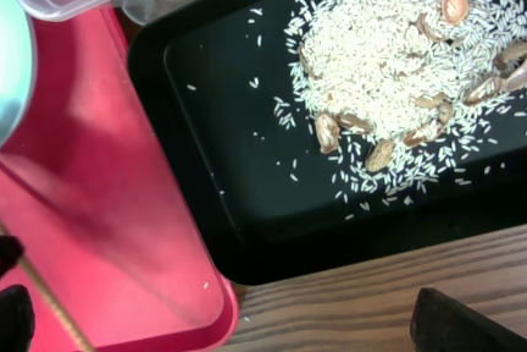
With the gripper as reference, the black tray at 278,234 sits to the right.
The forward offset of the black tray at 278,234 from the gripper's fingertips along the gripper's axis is 18 centimetres.
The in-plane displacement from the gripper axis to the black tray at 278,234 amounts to 4 centimetres right and 10 centimetres down.
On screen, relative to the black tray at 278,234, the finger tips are lower.
